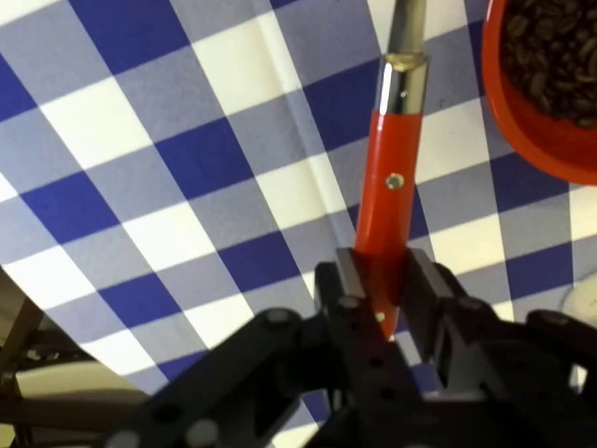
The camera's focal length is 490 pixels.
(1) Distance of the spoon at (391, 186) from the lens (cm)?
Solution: 14.7 centimeters.
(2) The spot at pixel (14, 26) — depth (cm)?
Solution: 23.4 centimeters.
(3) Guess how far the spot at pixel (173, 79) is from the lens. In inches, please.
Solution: 10.0 inches.
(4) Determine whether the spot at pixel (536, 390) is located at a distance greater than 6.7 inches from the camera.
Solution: No.
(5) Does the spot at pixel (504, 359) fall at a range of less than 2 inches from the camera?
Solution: No.
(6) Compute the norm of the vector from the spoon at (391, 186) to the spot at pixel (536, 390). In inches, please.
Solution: 2.8 inches.
